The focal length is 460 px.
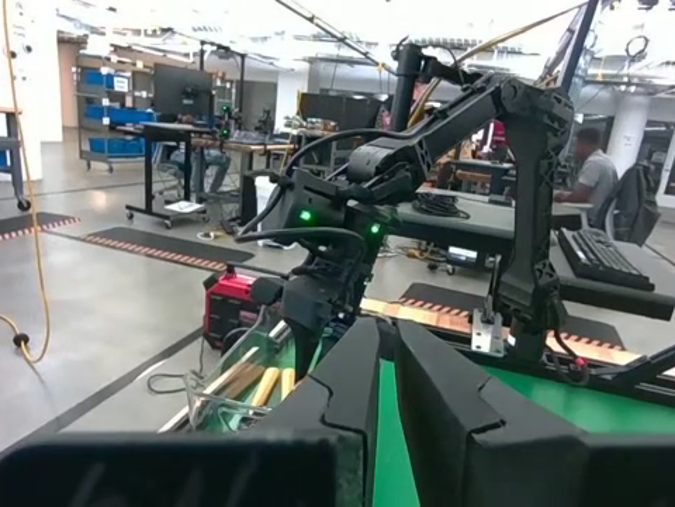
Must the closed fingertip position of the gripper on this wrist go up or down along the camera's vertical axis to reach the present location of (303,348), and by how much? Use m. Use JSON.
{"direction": "down", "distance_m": 0.083}

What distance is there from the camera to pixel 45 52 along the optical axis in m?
5.030

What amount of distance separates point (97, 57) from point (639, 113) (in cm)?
629.1

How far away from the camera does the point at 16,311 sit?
8.035 ft

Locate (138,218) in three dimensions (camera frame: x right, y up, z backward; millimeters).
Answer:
(-1916, 331, -4413)

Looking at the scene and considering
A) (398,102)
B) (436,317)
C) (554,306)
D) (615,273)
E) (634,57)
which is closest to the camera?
(554,306)

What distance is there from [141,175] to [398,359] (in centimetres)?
668.3

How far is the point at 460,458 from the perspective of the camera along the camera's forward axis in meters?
0.061

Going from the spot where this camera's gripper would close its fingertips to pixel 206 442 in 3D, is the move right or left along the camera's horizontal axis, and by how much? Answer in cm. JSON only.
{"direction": "left", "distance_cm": 2.2}

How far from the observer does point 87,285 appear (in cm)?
289.0

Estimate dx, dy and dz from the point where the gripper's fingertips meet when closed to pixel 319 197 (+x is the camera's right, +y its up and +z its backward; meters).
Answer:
(-0.030, 0.075, -0.348)

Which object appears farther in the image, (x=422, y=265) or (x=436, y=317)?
(x=422, y=265)

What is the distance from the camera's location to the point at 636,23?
185.72 inches

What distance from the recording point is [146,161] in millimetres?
4269

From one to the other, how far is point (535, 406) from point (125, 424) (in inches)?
76.76

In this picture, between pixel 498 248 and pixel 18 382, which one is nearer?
pixel 498 248

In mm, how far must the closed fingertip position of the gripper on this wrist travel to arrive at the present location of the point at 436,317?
774

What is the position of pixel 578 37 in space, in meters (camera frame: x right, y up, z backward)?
(0.459, 0.411, -0.855)

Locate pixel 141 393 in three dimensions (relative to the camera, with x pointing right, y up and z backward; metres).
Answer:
(-0.821, -0.586, -1.907)

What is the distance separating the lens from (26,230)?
370.4 centimetres

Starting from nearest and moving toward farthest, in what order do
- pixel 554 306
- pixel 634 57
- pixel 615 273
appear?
pixel 554 306 < pixel 615 273 < pixel 634 57

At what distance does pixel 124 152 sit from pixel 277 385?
6160 millimetres

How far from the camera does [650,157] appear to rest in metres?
5.075

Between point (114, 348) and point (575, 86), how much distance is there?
2.198 m

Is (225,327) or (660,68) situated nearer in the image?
(225,327)

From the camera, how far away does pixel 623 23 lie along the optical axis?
4754 mm

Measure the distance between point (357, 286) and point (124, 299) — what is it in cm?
261.7
